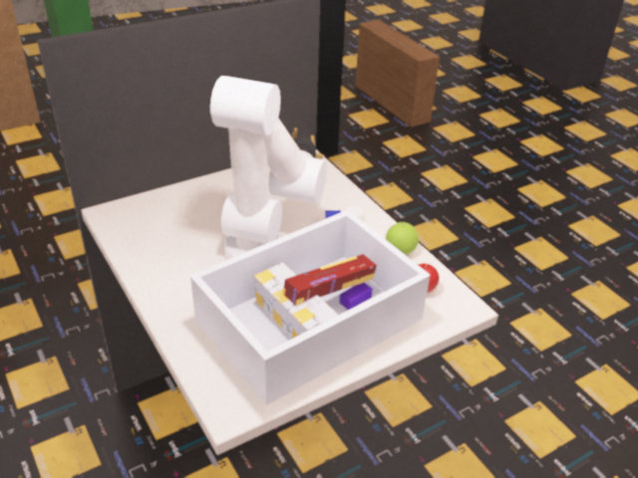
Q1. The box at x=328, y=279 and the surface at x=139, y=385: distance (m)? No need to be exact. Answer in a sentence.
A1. The direct distance between the box at x=328, y=279 and the surface at x=139, y=385 works out to 1.0 m.

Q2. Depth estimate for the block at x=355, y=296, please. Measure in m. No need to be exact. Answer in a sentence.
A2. The z-distance from the camera to the block at x=355, y=296 is 1.5 m.

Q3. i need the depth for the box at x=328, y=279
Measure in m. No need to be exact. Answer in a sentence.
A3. From where the picture was taken, the box at x=328, y=279 is about 1.4 m away.

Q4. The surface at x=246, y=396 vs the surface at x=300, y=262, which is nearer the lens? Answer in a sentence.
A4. Out of the surface at x=246, y=396 and the surface at x=300, y=262, closest to the camera is the surface at x=246, y=396.

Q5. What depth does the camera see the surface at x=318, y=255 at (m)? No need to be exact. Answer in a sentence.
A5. The distance from the camera to the surface at x=318, y=255 is 1.5 m.

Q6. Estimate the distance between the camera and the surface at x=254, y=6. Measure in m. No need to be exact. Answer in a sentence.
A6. From the look of it, the surface at x=254, y=6 is 1.7 m from the camera.

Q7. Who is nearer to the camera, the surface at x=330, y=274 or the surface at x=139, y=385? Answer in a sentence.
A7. Weighing the surface at x=330, y=274 against the surface at x=139, y=385 for camera distance, the nearer is the surface at x=330, y=274.

